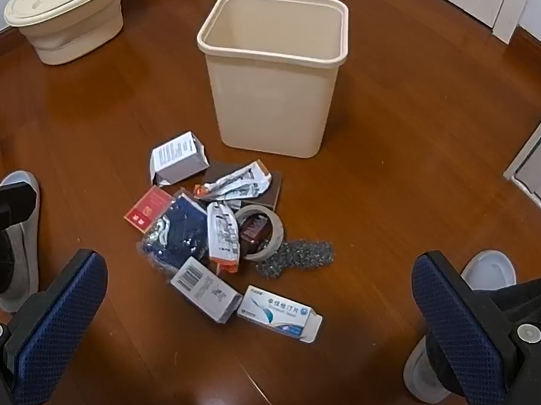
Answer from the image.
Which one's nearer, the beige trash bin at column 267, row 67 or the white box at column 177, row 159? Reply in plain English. Depth-wise, of the beige trash bin at column 267, row 67 and the white box at column 177, row 159, the nearer is the beige trash bin.
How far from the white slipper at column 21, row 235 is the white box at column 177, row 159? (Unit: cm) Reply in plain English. The distance separating the white box at column 177, row 159 and the white slipper at column 21, row 235 is roughly 37.1 centimeters.
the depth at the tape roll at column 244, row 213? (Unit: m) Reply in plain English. Measured from the camera, the tape roll at column 244, row 213 is 0.703 meters away.
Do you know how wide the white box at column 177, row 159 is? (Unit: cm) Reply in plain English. The white box at column 177, row 159 is roughly 8.6 centimeters across.
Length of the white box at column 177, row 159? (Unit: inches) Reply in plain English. A ruler laid along the white box at column 177, row 159 would read about 5.0 inches.
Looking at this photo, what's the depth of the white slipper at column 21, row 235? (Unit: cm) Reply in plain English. The white slipper at column 21, row 235 lies at roughly 61.1 centimeters from the camera.
